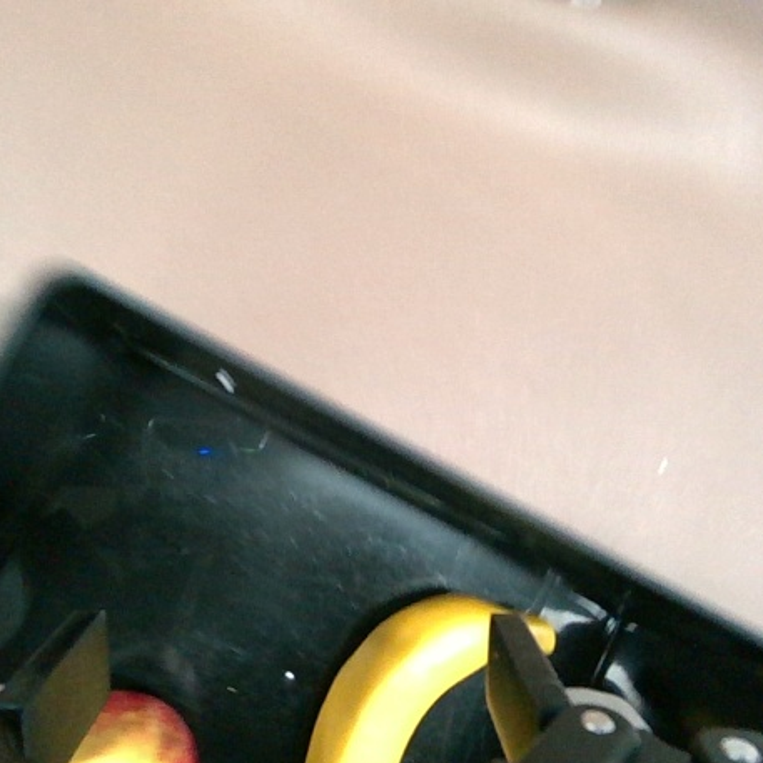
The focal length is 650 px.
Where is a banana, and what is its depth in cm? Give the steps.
Location: (431, 643)
Edges: (344, 663), (422, 718)
Apparent span = sqrt((422 - 344)^2 + (718 - 663)^2) = 95 px
Real span ≈ 4.1 cm
Depth = focal length * real span / apparent span = 650 * 4.1 / 95 = 28.1 cm
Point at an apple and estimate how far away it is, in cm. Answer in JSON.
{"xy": [136, 755], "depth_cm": 24.2}
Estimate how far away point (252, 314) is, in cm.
31.5
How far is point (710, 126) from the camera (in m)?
0.358
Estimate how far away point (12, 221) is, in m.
0.299
